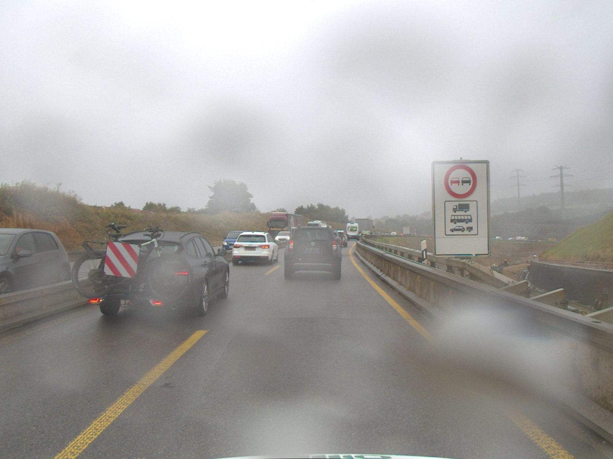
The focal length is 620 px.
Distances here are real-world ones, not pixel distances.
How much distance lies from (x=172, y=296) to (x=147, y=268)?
0.63 meters

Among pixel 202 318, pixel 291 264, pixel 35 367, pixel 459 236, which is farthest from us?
pixel 291 264

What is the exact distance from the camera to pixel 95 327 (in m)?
8.92

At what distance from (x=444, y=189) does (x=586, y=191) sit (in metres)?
2.89

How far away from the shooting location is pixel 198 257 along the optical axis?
944 centimetres

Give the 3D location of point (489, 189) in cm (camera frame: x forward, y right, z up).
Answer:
(1344, 397, 83)

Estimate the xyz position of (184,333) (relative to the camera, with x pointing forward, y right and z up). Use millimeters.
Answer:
(9326, -1831, -1489)

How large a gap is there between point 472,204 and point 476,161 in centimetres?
89

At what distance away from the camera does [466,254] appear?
1345 cm

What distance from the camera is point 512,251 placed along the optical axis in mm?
13286

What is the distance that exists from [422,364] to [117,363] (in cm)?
795

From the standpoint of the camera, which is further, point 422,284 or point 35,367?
point 422,284

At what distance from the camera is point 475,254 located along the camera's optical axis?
1344cm

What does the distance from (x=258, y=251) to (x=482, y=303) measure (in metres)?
18.9

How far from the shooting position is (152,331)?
29.8 feet

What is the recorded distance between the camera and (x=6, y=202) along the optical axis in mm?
39906

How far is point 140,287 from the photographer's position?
9094 mm

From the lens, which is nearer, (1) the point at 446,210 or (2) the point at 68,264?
(2) the point at 68,264

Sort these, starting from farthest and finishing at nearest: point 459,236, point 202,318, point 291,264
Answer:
point 291,264, point 459,236, point 202,318

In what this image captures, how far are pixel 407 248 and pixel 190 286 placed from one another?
5902mm

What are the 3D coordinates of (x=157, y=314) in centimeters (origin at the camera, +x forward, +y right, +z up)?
(904, -217, -119)

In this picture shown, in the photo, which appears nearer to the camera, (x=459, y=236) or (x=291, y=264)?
(x=459, y=236)

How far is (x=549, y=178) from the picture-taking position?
13063 millimetres
